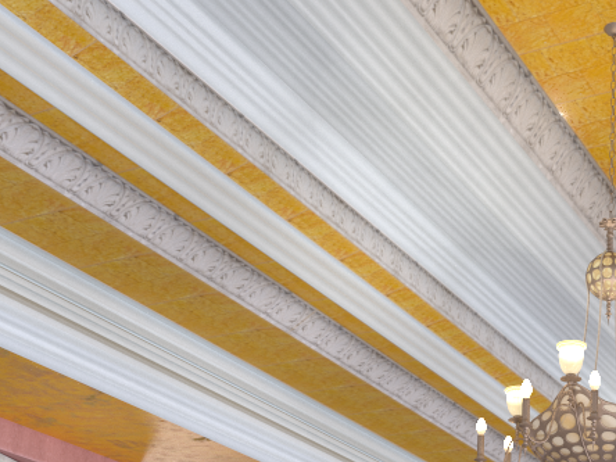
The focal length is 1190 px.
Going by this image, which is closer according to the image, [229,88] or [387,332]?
[229,88]

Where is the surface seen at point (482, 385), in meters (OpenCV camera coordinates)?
(1.03, 0.89, 7.08)

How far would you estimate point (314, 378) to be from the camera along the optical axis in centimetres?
658

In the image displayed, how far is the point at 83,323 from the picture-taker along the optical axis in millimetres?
5320

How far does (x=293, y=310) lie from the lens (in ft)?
19.4

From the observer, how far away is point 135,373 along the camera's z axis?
5371mm

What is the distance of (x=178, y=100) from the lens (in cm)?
487

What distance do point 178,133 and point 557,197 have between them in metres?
2.31

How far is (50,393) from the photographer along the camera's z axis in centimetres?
539

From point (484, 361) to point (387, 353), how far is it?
2.70ft

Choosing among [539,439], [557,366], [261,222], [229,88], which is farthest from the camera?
[557,366]

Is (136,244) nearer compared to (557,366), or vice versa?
(136,244)

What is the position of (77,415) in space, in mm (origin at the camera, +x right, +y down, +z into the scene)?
(-1080, 855, 5659)

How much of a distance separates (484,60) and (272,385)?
84.7 inches

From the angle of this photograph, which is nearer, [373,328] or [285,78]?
[285,78]

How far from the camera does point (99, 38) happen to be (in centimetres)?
456

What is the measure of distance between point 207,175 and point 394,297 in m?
1.46

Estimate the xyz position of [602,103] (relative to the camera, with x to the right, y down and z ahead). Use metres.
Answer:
(1.45, -0.62, 6.05)

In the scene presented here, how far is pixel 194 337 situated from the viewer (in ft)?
20.3

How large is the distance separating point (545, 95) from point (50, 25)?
100 inches

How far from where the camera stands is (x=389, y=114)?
5.42m

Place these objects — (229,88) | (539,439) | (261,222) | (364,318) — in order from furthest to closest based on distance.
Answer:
(364,318) → (261,222) → (229,88) → (539,439)

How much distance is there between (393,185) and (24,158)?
1.85 m
